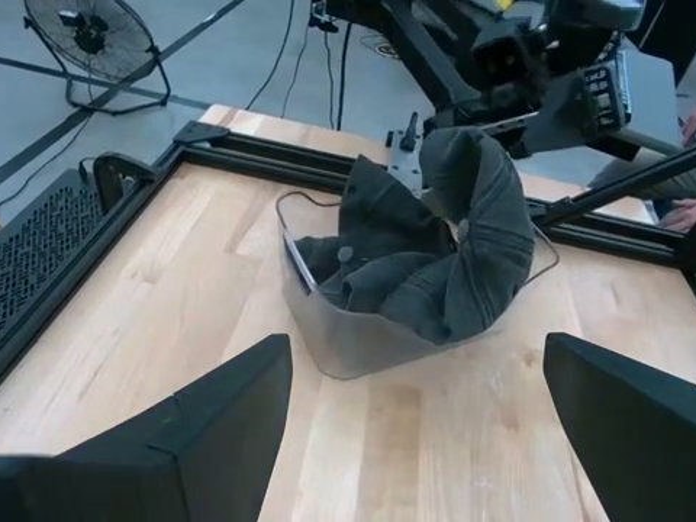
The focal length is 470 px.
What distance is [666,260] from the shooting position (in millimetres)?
649

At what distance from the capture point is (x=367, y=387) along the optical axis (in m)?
0.439

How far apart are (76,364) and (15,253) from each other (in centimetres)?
59.0

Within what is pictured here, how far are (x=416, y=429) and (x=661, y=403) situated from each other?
372 mm

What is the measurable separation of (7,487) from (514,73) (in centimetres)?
47.3

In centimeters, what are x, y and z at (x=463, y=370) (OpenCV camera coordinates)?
(11.7, 11.1, 46.8)

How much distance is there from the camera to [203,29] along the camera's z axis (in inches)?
132.58

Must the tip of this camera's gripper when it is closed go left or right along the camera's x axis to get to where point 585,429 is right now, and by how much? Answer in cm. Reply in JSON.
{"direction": "right", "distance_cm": 3.0}

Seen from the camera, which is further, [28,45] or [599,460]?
[28,45]

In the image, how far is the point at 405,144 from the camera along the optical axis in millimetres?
733

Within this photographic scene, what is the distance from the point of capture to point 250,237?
22.36 inches

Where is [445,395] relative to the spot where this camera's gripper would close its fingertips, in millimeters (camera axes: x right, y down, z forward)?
(79, 109, 336)

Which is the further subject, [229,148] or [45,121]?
[45,121]

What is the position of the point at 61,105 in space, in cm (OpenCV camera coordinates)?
(-144.5, -78.8, 242.5)

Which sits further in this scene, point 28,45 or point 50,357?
point 28,45

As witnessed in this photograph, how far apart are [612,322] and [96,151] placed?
7.410ft

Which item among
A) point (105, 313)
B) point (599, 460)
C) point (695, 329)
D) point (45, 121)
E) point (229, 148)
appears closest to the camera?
point (599, 460)

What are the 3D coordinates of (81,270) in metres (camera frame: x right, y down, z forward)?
(-0.264, 0.009, 0.476)

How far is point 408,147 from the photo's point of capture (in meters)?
0.732

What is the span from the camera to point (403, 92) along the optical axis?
3.024 metres

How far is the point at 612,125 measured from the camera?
373 mm

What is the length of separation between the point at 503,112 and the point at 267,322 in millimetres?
307

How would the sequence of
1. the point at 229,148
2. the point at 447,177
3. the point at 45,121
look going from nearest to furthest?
the point at 447,177, the point at 229,148, the point at 45,121

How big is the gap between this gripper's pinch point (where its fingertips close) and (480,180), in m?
0.252

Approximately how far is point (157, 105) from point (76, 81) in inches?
19.23

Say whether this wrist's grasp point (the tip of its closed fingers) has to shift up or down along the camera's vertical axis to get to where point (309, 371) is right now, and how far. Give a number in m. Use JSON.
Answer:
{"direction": "down", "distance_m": 0.084}

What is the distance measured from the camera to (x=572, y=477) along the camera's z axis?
399 millimetres
